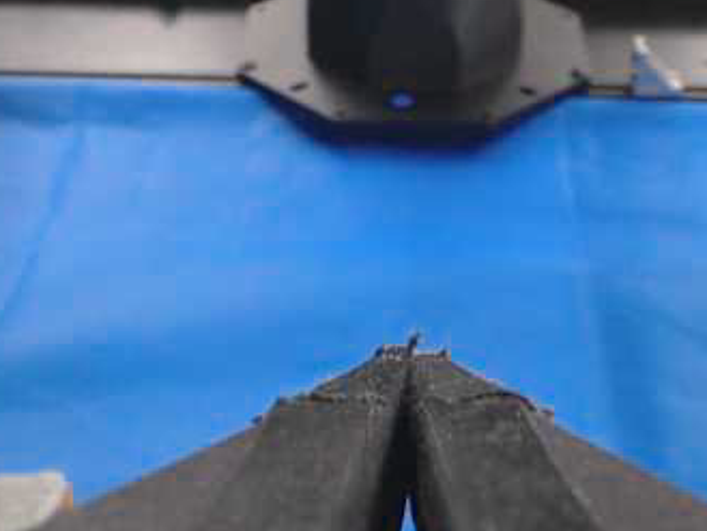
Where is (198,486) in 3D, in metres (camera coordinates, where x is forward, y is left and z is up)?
(0.111, 0.013, -0.018)

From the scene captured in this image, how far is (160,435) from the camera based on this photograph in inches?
21.22

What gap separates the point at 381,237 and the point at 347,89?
0.401 ft

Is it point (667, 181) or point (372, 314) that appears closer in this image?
point (372, 314)

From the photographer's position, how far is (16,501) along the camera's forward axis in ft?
1.508

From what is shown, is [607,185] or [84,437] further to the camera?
[607,185]

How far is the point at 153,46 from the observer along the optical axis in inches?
32.52

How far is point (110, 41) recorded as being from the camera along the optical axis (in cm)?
82.9

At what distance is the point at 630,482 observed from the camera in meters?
0.112

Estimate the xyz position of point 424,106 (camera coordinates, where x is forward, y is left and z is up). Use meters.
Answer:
(0.729, -0.038, 0.084)

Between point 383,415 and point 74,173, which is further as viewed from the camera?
point 74,173

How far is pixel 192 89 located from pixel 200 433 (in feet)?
0.948

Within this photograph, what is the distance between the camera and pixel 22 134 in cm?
73.8

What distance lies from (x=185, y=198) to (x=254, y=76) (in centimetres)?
10.8

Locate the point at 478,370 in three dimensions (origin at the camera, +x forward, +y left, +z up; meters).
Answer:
(0.568, -0.052, -0.044)

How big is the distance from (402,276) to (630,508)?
52.4cm

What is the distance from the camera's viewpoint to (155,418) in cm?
54.8

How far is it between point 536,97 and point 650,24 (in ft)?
0.518

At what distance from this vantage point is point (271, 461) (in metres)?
0.118

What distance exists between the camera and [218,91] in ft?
2.531

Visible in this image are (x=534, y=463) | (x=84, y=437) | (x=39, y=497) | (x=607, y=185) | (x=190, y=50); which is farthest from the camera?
(x=190, y=50)

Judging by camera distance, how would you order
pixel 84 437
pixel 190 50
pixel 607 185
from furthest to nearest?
pixel 190 50
pixel 607 185
pixel 84 437

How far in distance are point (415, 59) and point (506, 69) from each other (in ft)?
0.189
